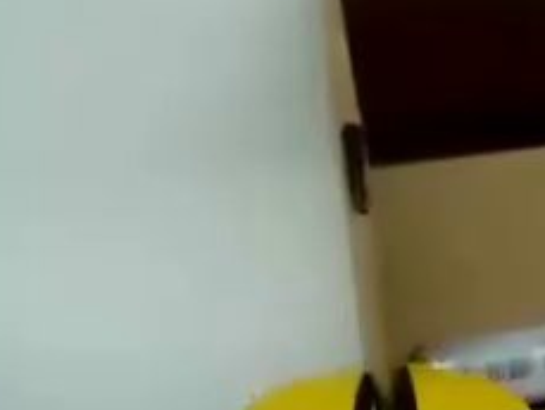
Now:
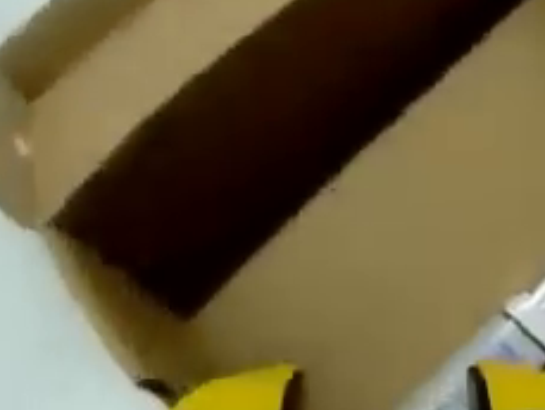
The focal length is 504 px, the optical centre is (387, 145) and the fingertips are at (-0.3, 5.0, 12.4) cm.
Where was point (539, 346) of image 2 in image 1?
out of view
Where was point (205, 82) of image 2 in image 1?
out of view
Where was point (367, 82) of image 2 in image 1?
out of view
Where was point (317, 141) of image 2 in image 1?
[537, 110]
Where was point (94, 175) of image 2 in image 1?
out of view
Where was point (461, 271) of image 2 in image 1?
out of view
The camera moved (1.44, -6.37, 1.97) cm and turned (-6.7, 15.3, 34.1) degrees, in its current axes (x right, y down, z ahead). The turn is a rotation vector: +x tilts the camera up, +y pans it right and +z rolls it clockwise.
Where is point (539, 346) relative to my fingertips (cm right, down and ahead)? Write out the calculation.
Same point in image 1: out of view, so can't triangulate
Depth ≈ 16.9 cm
Right of the camera ≈ 5.6 cm
Down from the camera ≈ 7.4 cm
From the fingertips = (right, down, depth) − fingertips = (5.6, 7.4, 16.9) − (-0.3, 5.0, 12.4) = (5.9, 2.4, 4.5) cm
Is that point where the fingertips would close? no
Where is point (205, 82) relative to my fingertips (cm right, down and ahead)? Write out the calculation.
Same point in image 1: out of view, so can't triangulate
Depth ≈ 15.9 cm
Right of the camera ≈ -6.0 cm
Down from the camera ≈ -2.1 cm
From the fingertips = (right, down, depth) − fingertips = (-6.0, -2.1, 15.9) − (-0.3, 5.0, 12.4) = (-5.7, -7.1, 3.5) cm
Is that point where the fingertips would close? no
